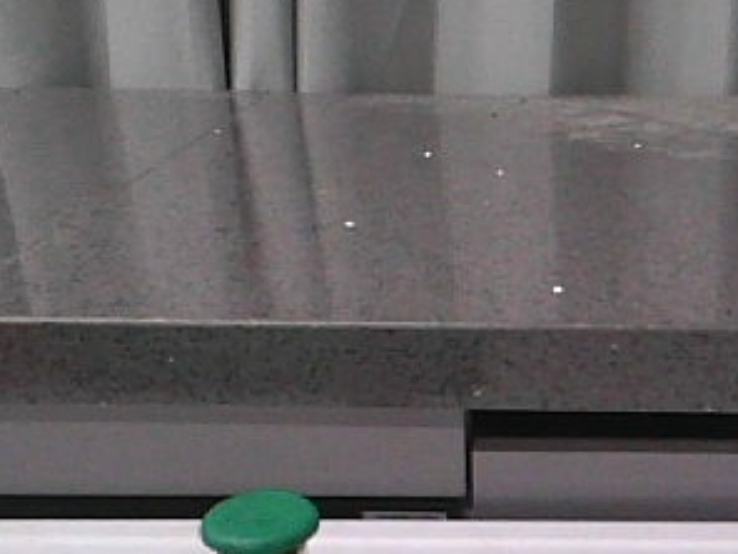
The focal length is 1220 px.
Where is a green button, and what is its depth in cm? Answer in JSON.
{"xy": [258, 527], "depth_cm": 39.9}
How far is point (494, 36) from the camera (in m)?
1.107
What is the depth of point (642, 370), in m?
0.525
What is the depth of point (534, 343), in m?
0.521
